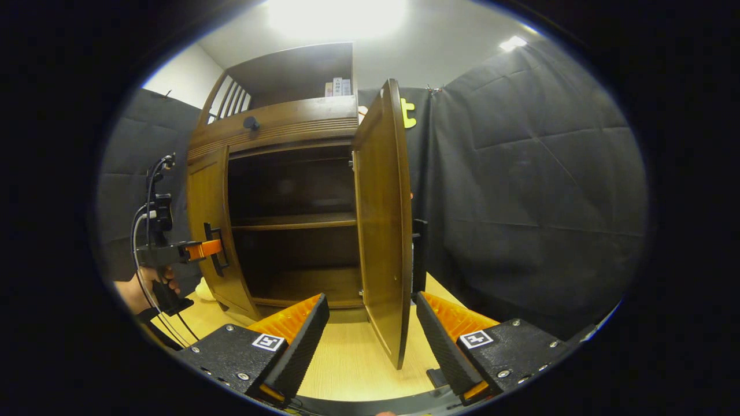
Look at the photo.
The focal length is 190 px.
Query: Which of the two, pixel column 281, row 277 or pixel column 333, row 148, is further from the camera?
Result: Pixel column 281, row 277
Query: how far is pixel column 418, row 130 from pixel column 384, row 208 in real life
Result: About 44.2in
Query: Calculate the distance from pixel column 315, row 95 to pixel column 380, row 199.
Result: About 31.4in
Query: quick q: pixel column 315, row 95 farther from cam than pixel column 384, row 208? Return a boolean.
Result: True
